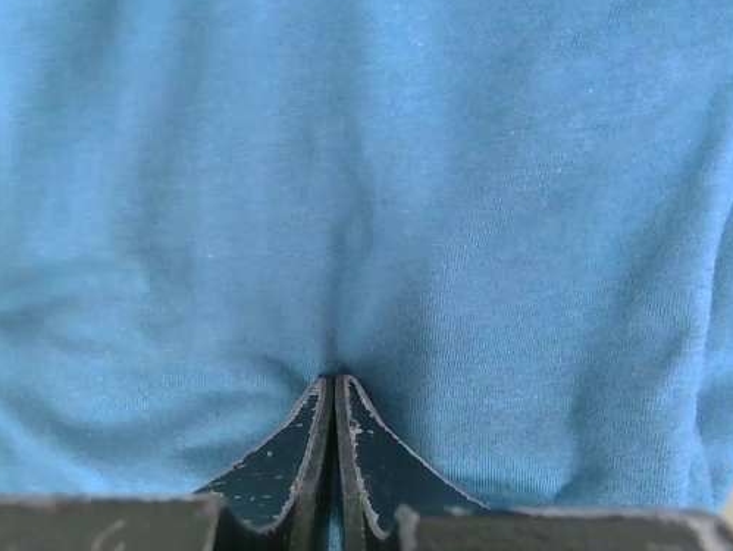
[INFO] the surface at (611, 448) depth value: 13 centimeters.
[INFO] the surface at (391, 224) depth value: 13 centimeters.
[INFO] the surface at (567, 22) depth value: 12 centimeters.
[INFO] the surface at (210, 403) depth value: 14 centimeters.
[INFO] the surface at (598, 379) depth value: 13 centimeters.
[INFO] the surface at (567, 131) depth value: 12 centimeters.
